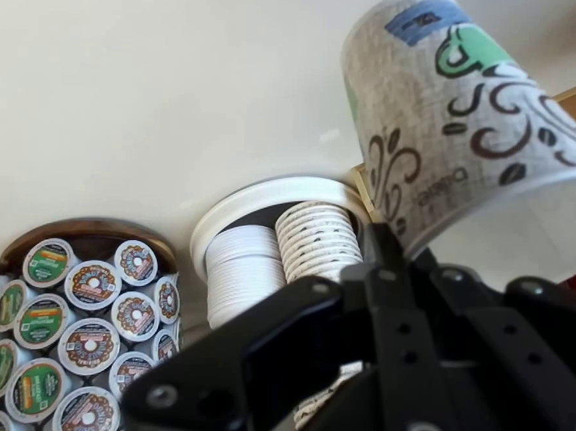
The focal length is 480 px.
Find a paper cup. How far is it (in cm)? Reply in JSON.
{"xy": [494, 179], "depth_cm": 12.8}
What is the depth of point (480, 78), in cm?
15.0
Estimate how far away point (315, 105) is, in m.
0.444
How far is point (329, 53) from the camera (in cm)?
40.1
